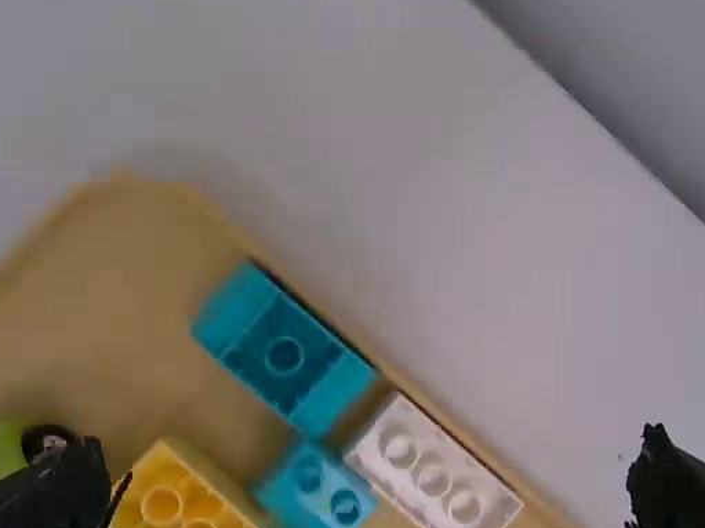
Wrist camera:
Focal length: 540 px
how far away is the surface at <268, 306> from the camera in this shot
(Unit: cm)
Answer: The surface at <268, 306> sits about 18.5 centimetres away.
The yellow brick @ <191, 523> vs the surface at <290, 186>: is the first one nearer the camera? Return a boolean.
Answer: True
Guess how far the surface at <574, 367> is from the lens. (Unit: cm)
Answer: 21.9 centimetres, roughly.
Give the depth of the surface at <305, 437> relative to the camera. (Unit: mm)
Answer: Looks like 186 millimetres.
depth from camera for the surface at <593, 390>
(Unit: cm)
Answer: 21.9 centimetres or so.
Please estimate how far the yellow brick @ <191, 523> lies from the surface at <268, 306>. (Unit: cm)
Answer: I'd say 7.6 centimetres.
